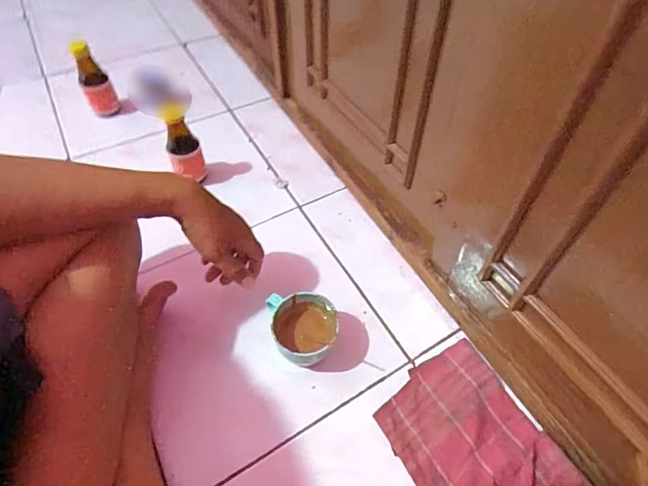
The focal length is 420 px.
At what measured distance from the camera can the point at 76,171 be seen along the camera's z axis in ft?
1.365

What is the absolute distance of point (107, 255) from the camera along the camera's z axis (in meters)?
0.435

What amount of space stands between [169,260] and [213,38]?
79.4 centimetres

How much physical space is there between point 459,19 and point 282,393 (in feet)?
1.533

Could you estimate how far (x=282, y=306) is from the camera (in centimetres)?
53.3

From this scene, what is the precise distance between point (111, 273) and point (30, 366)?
0.102 metres

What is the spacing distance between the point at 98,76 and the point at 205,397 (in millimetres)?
706

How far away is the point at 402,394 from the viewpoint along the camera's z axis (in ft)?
1.687

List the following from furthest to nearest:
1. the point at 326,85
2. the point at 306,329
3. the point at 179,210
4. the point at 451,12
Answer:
the point at 326,85, the point at 306,329, the point at 179,210, the point at 451,12

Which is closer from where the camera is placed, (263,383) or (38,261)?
(38,261)

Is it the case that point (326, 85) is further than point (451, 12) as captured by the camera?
Yes

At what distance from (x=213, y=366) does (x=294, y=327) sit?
0.114m

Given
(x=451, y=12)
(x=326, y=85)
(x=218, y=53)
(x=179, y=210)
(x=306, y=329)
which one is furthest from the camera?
(x=218, y=53)

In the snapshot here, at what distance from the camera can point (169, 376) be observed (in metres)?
0.542

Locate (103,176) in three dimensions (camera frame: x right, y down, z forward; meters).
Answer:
(-0.219, -0.067, 0.424)

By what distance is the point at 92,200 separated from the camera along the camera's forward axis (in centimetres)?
42.0

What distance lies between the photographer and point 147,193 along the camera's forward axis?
0.445 meters

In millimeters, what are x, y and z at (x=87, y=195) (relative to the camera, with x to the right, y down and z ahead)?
(-230, -47, 418)

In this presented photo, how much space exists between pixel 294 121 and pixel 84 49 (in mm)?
437

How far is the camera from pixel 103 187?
42.5cm

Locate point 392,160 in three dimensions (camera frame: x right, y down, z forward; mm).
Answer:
(98, -119, 587)

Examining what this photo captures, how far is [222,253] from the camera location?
51.0 centimetres

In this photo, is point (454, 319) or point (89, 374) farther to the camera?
point (454, 319)
